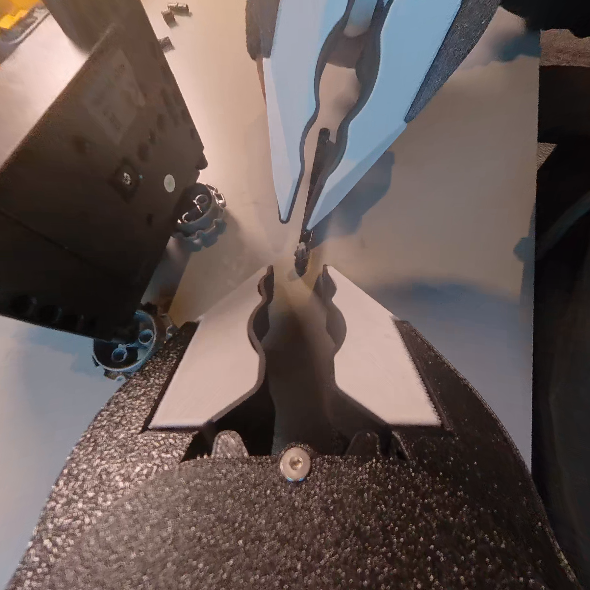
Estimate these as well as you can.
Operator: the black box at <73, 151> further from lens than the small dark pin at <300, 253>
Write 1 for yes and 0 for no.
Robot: 0
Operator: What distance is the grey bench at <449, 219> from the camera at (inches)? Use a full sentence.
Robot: The grey bench at <449, 219> has a depth from the camera of 6.5 inches.
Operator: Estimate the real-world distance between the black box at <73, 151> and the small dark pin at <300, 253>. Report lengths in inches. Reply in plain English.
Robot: Straight-line distance, the black box at <73, 151> to the small dark pin at <300, 253>: 4.0 inches.
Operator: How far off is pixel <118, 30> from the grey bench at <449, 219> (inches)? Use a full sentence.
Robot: The distance from the grey bench at <449, 219> to pixel <118, 30> is 7.0 inches.
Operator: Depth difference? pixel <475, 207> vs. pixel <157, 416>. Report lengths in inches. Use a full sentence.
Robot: Subtracting the depth of pixel <157, 416> from that of pixel <475, 207> gives 4.0 inches.
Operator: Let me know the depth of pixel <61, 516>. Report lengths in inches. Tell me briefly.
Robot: The z-distance from the camera to pixel <61, 516> is 2.0 inches.
